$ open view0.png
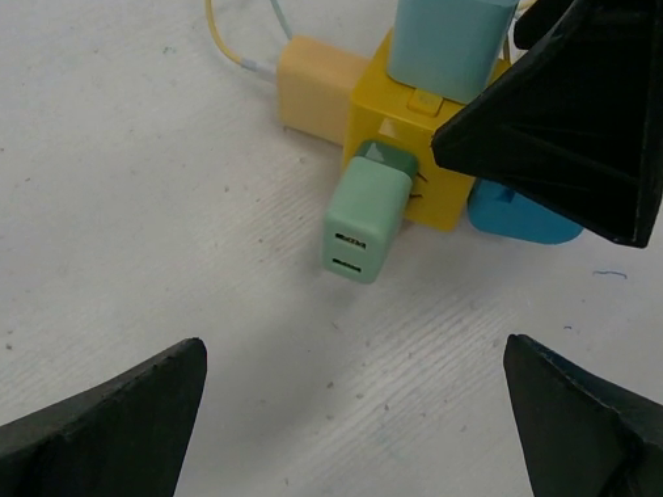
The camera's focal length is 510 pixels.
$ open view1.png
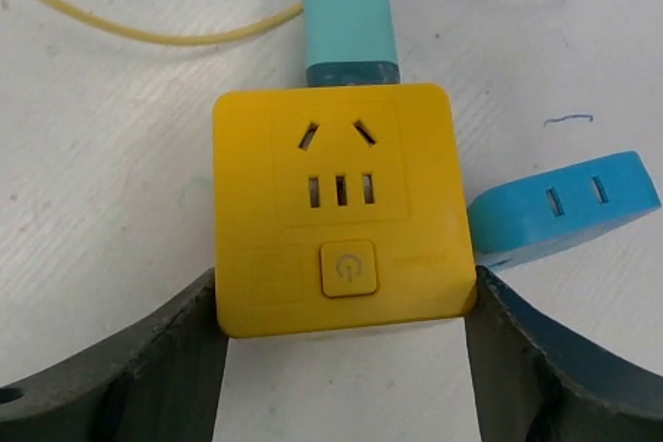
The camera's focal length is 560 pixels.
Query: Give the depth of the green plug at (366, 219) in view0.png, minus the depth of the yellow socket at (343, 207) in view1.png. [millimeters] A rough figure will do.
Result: 57 mm
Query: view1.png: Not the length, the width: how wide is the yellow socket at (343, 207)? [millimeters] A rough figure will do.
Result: 59 mm
